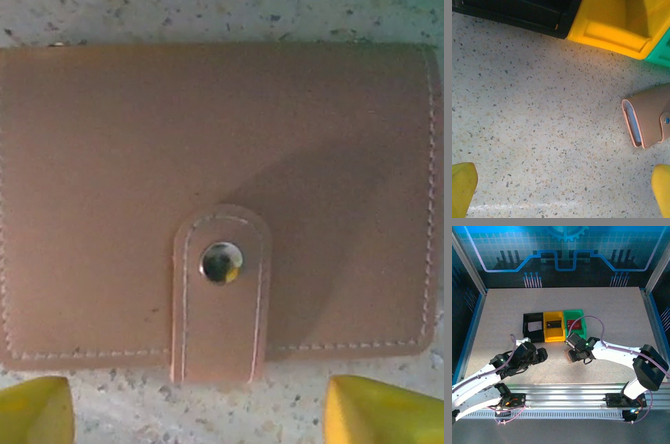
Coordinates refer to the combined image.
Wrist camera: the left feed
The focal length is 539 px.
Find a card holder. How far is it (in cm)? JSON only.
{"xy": [161, 172], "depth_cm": 12.1}
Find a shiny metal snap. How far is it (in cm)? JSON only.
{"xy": [222, 263], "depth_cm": 12.1}
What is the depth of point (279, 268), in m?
0.123
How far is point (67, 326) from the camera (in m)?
0.123
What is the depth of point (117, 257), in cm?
12.2
